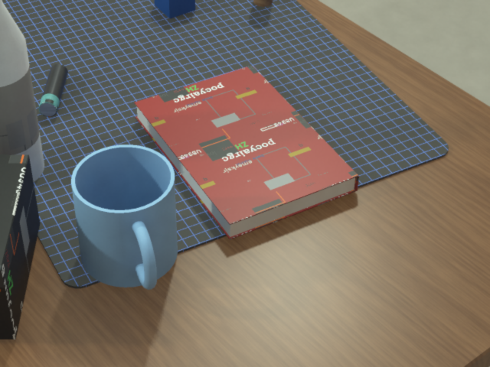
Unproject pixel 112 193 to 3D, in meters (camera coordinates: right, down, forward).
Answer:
(-0.114, 0.008, 0.895)

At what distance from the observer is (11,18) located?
864mm

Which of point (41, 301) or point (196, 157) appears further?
point (196, 157)

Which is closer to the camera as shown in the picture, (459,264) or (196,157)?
(459,264)

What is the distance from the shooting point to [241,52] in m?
1.117

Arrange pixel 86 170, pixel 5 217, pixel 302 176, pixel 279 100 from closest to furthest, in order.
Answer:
pixel 5 217
pixel 86 170
pixel 302 176
pixel 279 100

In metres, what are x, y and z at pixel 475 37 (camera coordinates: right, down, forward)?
(0.608, -0.386, 2.739)

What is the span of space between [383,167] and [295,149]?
8.5 centimetres

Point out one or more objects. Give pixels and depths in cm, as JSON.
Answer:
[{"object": "mug", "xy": [129, 230], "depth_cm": 81.8}, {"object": "battery", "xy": [53, 90], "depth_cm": 103.2}]

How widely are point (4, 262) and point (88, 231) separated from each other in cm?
8.0

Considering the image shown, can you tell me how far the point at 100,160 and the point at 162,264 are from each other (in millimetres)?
100

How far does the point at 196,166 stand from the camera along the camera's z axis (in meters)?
0.948

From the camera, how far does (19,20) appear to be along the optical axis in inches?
45.58

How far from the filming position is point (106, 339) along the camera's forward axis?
82.4 centimetres

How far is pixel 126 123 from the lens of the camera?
1024 millimetres

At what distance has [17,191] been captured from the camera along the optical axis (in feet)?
2.716

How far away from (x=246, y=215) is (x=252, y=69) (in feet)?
0.706

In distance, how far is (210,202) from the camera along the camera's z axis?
3.021 feet
